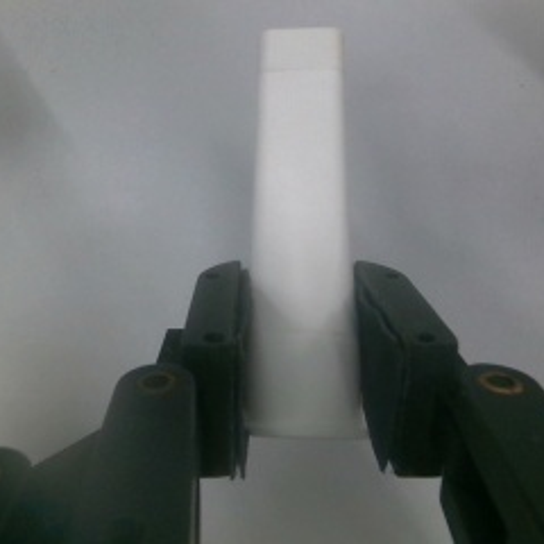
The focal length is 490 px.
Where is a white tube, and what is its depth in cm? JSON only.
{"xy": [302, 402], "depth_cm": 7.8}
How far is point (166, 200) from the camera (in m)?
0.172
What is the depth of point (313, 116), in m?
0.088
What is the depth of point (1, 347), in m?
0.165
